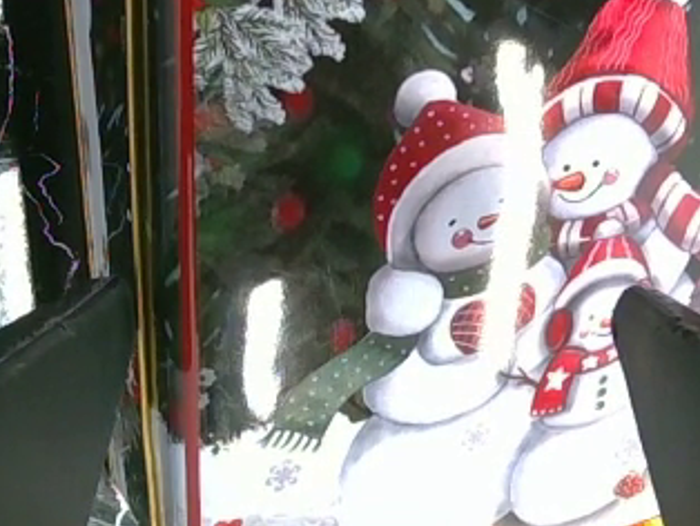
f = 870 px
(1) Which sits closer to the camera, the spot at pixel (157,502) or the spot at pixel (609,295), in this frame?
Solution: the spot at pixel (157,502)
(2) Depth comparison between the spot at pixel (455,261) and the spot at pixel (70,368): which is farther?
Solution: the spot at pixel (455,261)
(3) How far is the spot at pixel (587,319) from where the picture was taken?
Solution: 7.3 inches
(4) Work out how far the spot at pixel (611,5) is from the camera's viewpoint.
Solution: 6.0 inches
